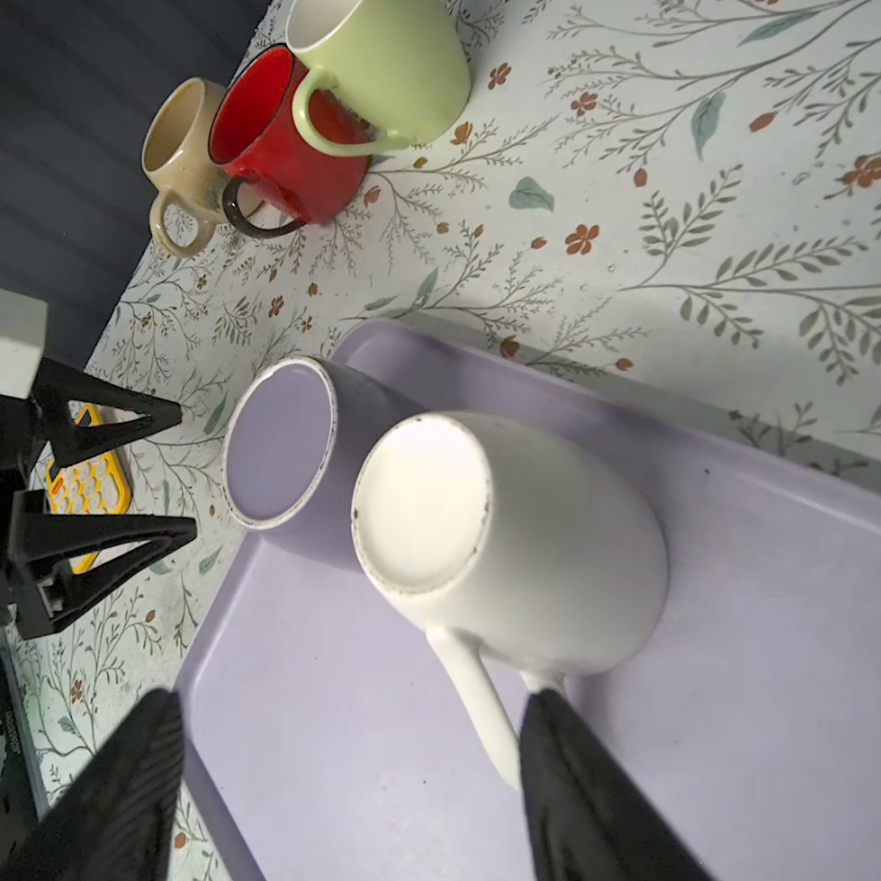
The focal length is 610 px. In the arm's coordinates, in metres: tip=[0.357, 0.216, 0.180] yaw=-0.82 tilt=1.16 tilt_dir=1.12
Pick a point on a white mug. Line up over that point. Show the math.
White mug: at (506, 540)
Going straight down, the gripper lands at: (660, 745)
Error right in the picture ≈ -0.002 m
Error up in the picture ≈ 0.044 m
Picture right, in the arm's axes = (cos(yaw), sin(yaw)) = (cos(-0.82), sin(-0.82)) = (0.682, -0.731)
Picture up, in the arm's axes = (-sin(yaw), cos(yaw)) = (0.731, 0.682)
Move = error right × picture right + error up × picture up = -0.002 × (0.682, -0.731) + 0.044 × (0.731, 0.682) = (0.031, 0.031) m
Goal = tip + move = (0.357, 0.216) + (0.031, 0.031) = (0.388, 0.247) m
Distance to move = √(0.031² + 0.031²) = 0.044 m
Lined up before the move (within 0.02 m)? 0.044 ≥ 0.02, so no
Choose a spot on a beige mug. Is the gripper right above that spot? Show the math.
Beige mug: at (182, 173)
Going straight down, the gripper lands at: (660, 745)
Error right in the picture ≈ -0.239 m
Error up in the picture ≈ 0.370 m
Picture right, in the arm's axes = (cos(yaw), sin(yaw)) = (cos(-0.82), sin(-0.82)) = (0.682, -0.731)
Picture up, in the arm's axes = (-sin(yaw), cos(yaw)) = (0.731, 0.682)
Move = error right × picture right + error up × picture up = -0.239 × (0.682, -0.731) + 0.370 × (0.731, 0.682) = (0.107, 0.427) m
Goal = tip + move = (0.357, 0.216) + (0.107, 0.427) = (0.464, 0.643) m
Distance to move = √(0.107² + 0.427²) = 0.440 m
Lined up (within 0.02 m)? 0.440 ≥ 0.02, so no
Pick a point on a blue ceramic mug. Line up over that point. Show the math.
Blue ceramic mug: at (314, 413)
Going straight down, the gripper lands at: (660, 745)
Error right in the picture ≈ -0.085 m
Error up in the picture ≈ 0.115 m
Picture right, in the arm's axes = (cos(yaw), sin(yaw)) = (cos(-0.82), sin(-0.82)) = (0.682, -0.731)
Picture up, in the arm's axes = (-sin(yaw), cos(yaw)) = (0.731, 0.682)
Move = error right × picture right + error up × picture up = -0.085 × (0.682, -0.731) + 0.115 × (0.731, 0.682) = (0.026, 0.141) m
Goal = tip + move = (0.357, 0.216) + (0.026, 0.141) = (0.383, 0.357) m
Distance to move = √(0.026² + 0.141²) = 0.143 m
Lined up before the move (within 0.02 m)? 0.143 ≥ 0.02, so no
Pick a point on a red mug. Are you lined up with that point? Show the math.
Red mug: at (260, 150)
Going straight down, the gripper lands at: (660, 745)
Error right in the picture ≈ -0.141 m
Error up in the picture ≈ 0.316 m
Picture right, in the arm's axes = (cos(yaw), sin(yaw)) = (cos(-0.82), sin(-0.82)) = (0.682, -0.731)
Picture up, in the arm's axes = (-sin(yaw), cos(yaw)) = (0.731, 0.682)
Move = error right × picture right + error up × picture up = -0.141 × (0.682, -0.731) + 0.316 × (0.731, 0.682) = (0.135, 0.319) m
Goal = tip + move = (0.357, 0.216) + (0.135, 0.319) = (0.492, 0.535) m
Distance to move = √(0.135² + 0.319²) = 0.346 m
Lined up (within 0.02 m)? 0.346 ≥ 0.02, so no
